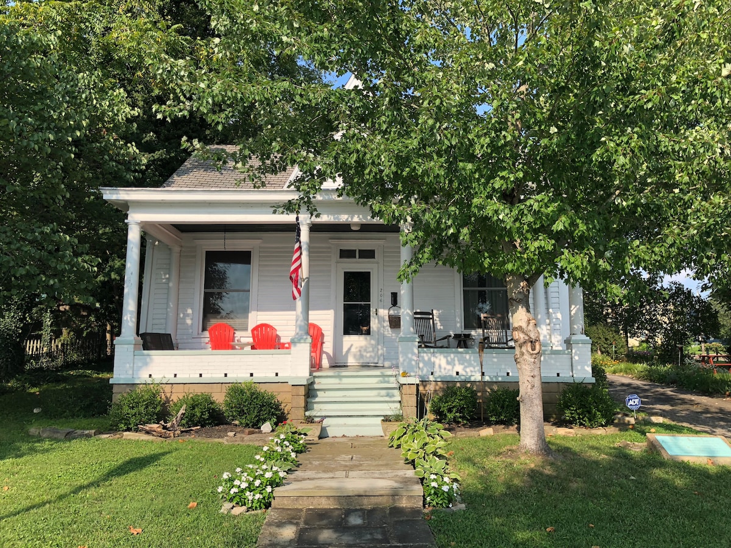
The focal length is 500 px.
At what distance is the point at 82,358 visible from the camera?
1677cm

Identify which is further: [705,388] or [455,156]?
[705,388]

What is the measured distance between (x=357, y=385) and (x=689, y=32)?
673cm

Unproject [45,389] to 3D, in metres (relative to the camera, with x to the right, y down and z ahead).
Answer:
(-7.54, 2.72, 11.84)

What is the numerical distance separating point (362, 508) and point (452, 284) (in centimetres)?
687

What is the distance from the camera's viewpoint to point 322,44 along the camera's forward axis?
5977mm

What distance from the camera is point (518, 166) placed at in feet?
18.1

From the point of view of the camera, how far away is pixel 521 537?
13.0ft

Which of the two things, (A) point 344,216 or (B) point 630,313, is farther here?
(B) point 630,313

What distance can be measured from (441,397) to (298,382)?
2382mm

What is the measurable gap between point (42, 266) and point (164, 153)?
8.33m

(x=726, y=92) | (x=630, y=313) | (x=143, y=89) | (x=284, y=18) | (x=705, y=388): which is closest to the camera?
(x=726, y=92)

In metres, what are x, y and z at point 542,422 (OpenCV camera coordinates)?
(2.19, 1.85, 6.23)

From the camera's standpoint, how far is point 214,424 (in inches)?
326

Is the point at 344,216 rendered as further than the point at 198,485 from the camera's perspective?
Yes

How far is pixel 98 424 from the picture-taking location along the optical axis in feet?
27.2

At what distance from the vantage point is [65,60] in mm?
12922

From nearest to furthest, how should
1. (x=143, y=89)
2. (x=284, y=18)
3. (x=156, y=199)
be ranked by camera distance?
1. (x=284, y=18)
2. (x=156, y=199)
3. (x=143, y=89)

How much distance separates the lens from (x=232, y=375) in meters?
8.55

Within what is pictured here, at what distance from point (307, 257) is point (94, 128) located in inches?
236

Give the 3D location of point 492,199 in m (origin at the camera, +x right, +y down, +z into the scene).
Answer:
(1.38, -0.81, 5.45)

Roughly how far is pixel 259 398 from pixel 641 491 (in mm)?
5441

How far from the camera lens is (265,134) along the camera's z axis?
6.83 m
